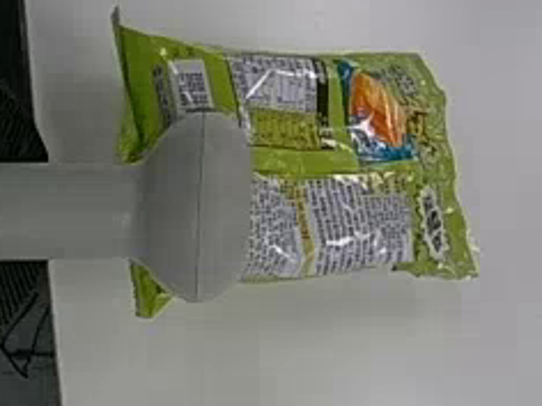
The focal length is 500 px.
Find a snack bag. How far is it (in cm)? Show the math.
Pixel: (338, 113)
Edge pixels: (292, 56), (295, 278)
Size in pixels = √((295 - 292)² + (278 - 56)²) = 222 px
Actual size ≈ 13.4 cm
Depth = focal length × actual size / size in pixels = 500 × 13.4 / 222 = 30.2 cm
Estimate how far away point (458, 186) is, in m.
0.393
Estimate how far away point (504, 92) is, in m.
0.440
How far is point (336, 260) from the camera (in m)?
0.283
